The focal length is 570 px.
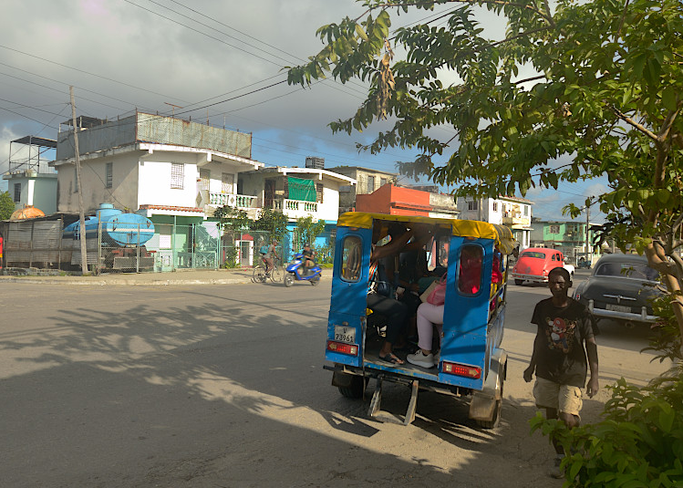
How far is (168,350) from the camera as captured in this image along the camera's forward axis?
29.7 feet

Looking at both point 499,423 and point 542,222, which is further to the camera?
point 542,222

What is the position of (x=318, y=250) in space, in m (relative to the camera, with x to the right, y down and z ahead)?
(-1.56, 0.41, 38.33)

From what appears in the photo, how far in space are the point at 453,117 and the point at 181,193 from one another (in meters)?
29.6

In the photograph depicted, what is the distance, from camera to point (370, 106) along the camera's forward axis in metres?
6.47

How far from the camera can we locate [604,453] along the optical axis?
8.20 feet

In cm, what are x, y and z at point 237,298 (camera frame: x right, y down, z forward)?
(-313, 163, 1706)

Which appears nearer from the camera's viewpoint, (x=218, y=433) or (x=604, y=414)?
(x=604, y=414)

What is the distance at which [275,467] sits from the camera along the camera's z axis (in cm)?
473

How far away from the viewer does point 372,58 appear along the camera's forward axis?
20.2 feet

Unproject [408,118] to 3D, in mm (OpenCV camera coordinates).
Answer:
(749, -1429, 6470)

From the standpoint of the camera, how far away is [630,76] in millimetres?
2908

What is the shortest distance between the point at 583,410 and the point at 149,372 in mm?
5536

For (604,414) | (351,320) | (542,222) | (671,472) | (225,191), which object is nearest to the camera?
(671,472)

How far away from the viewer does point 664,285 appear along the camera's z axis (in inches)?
205

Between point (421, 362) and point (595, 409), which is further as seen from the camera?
point (595, 409)

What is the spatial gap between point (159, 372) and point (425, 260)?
12.7 feet

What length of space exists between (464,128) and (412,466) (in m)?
2.97

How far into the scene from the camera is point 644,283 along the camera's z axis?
4.67 m

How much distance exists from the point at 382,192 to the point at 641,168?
31.3 m

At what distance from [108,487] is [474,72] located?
4.59m

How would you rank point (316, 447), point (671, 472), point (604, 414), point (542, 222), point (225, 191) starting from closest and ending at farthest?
point (671, 472) → point (604, 414) → point (316, 447) → point (225, 191) → point (542, 222)

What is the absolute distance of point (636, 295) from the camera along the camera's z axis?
12744 mm
